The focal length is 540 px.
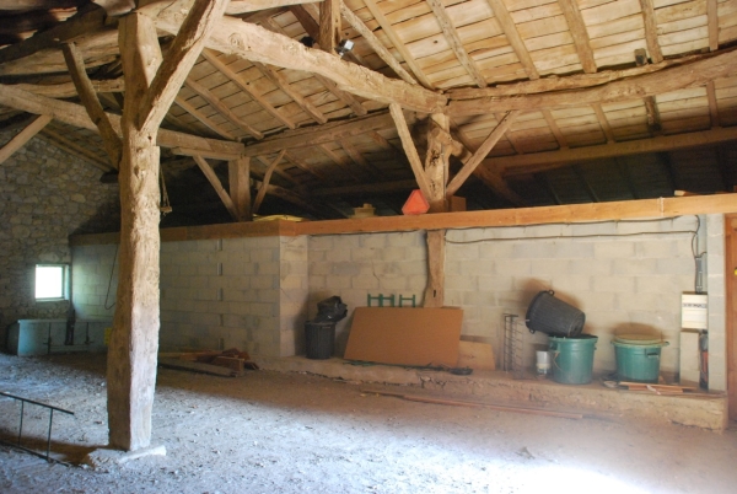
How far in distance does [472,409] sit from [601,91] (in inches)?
135

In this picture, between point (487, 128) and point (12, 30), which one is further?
point (487, 128)

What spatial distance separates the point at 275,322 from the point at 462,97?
11.5 feet

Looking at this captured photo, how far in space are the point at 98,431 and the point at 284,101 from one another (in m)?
4.25

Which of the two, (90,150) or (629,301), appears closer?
(629,301)

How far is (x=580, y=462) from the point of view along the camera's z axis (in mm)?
3676

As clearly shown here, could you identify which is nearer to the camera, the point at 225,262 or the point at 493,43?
the point at 493,43

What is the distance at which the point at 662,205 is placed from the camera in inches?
185

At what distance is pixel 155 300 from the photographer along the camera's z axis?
3719mm

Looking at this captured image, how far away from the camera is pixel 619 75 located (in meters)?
5.38

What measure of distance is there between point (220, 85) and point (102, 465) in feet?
14.9

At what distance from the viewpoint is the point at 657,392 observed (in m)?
4.53

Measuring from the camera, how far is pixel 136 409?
3.63 metres

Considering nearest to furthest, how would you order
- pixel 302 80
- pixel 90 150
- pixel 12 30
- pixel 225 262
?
1. pixel 12 30
2. pixel 302 80
3. pixel 225 262
4. pixel 90 150

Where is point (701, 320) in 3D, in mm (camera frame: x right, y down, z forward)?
(2875, 630, 4645)

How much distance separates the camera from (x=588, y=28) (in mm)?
4887

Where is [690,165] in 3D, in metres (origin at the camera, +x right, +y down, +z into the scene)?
(4.42, -1.12, 7.39)

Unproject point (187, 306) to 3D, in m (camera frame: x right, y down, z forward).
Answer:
(-2.61, 0.86, 7.77)

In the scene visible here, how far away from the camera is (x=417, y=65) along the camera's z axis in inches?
223

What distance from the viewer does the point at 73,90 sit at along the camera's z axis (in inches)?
231

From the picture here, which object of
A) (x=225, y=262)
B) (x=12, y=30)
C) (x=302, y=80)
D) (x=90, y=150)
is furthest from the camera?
(x=90, y=150)

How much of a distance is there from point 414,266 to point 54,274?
22.0 feet

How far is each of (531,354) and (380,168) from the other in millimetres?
4051
